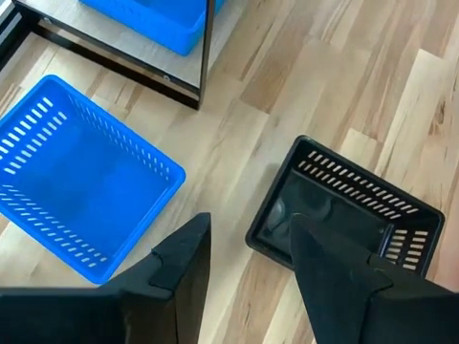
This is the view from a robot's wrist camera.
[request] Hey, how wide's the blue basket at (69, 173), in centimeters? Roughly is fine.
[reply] The blue basket at (69, 173) has a width of 15 cm.
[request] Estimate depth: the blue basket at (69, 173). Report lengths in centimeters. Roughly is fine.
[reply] The blue basket at (69, 173) is at a depth of 31 cm.
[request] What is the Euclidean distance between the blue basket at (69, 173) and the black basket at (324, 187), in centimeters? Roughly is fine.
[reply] Going straight from the blue basket at (69, 173) to the black basket at (324, 187) covers 26 cm.
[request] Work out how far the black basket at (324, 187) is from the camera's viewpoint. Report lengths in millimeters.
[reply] In this image, the depth of the black basket at (324, 187) is roughly 334 mm.
